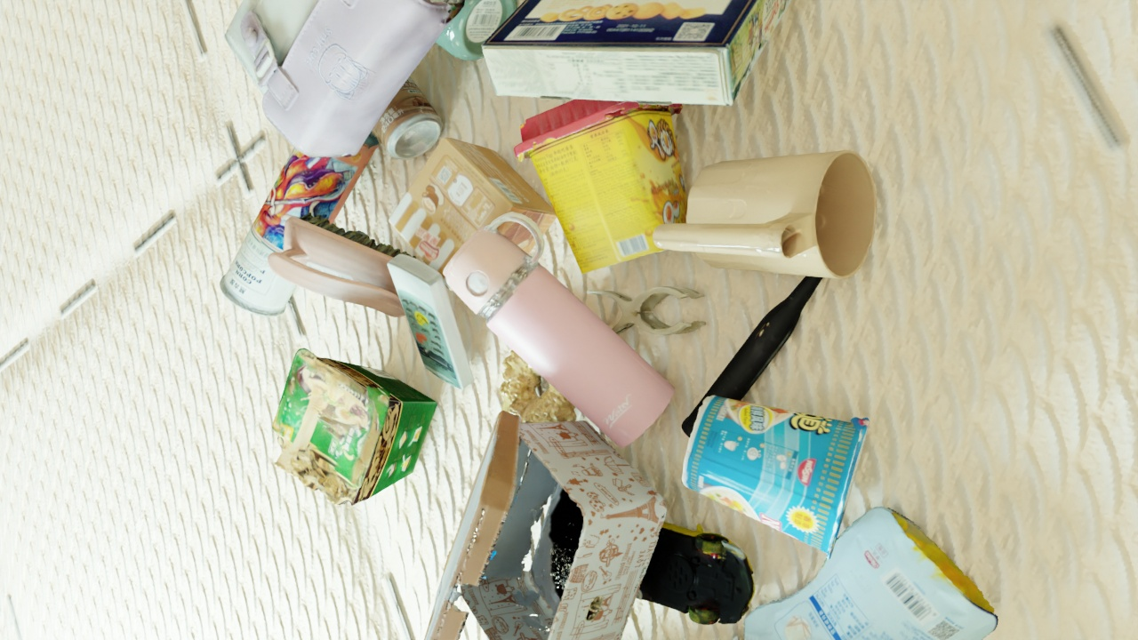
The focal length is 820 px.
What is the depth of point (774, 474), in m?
0.52
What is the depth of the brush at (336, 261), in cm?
76.6
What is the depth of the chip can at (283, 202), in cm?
82.1
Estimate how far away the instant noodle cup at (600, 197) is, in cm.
63.2
